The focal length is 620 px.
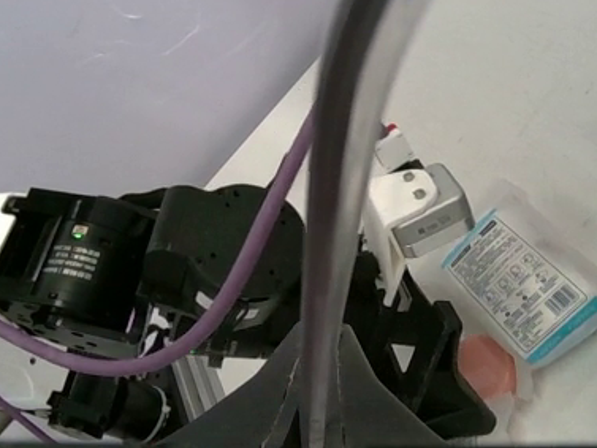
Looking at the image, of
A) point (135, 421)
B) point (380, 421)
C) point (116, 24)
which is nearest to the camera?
point (380, 421)

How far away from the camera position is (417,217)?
1.004 ft

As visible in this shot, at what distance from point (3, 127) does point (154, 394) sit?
1.241 ft

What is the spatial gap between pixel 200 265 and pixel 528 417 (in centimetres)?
26.2

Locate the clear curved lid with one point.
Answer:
(366, 117)

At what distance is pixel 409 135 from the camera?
0.632 m

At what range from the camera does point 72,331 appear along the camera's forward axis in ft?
1.030

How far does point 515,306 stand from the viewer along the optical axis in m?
0.403

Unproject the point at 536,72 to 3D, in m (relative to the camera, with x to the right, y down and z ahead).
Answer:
(0.216, -0.138, 0.556)

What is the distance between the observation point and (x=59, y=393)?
570mm

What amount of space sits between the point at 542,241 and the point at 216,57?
1.770ft

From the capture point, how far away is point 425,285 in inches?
20.49

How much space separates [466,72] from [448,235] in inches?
13.89

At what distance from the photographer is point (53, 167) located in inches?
32.57

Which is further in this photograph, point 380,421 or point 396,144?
point 396,144

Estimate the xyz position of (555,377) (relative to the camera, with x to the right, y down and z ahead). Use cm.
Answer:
(17.4, 10.4, 40.2)

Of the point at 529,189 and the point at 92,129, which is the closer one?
the point at 529,189

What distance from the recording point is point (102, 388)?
59.9cm
